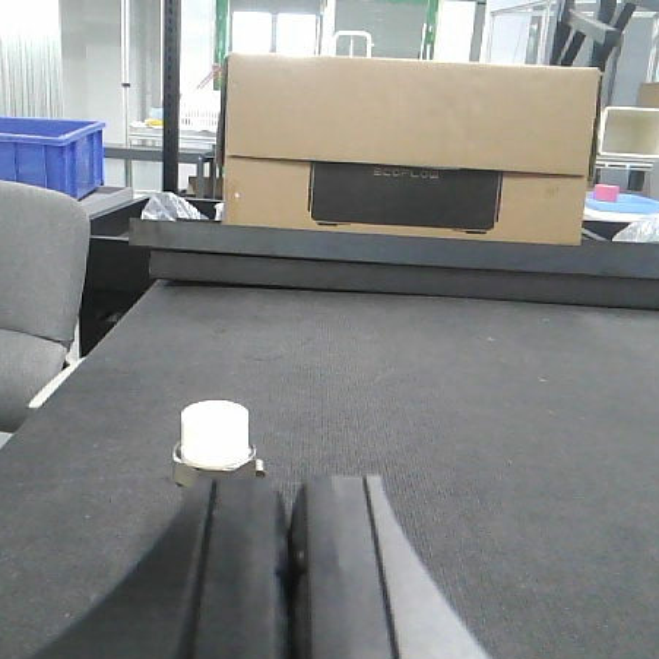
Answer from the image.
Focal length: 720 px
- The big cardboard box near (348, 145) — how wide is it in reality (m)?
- 0.21m.
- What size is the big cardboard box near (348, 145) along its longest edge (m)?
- 0.44m.
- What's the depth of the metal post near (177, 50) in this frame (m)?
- 1.82m.
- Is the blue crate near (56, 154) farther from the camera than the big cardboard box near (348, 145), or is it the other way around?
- The blue crate.
